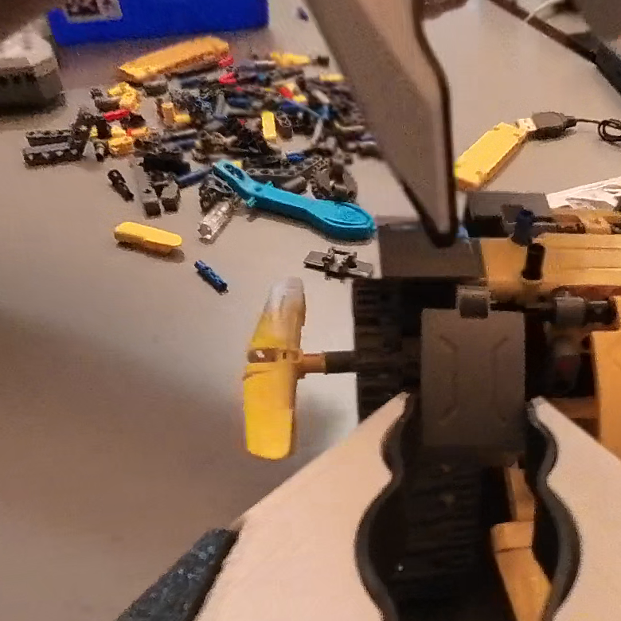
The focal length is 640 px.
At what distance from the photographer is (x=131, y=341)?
35.3 cm

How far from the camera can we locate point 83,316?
0.370 meters

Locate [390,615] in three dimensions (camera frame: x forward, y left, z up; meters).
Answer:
(0.074, -0.009, -0.038)

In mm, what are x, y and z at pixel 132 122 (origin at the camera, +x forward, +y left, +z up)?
(522, 107, 113)

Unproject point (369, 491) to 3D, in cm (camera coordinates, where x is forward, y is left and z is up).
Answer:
(10.0, -0.9, -2.9)

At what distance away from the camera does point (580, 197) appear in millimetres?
435

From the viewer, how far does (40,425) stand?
0.314 meters

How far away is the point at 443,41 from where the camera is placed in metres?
0.643

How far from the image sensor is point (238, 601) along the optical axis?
81 millimetres

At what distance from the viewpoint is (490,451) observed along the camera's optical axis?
14.1 centimetres

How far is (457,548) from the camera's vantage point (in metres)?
0.194

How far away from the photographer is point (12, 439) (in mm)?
309
